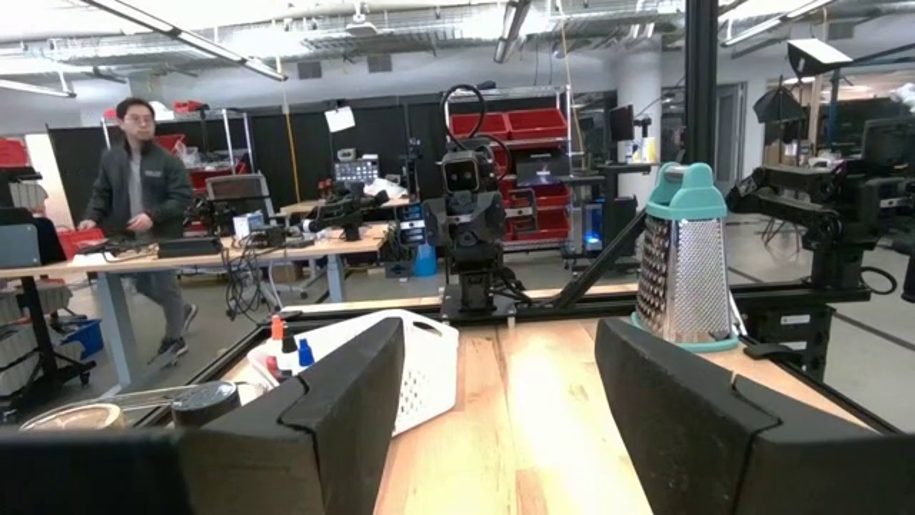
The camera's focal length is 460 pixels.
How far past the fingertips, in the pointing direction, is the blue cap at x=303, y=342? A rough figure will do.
0.28 m.

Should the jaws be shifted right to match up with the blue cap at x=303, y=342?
Nope.

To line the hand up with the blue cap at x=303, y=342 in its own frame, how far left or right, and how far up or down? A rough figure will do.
Left: 0.16 m; down: 0.16 m.

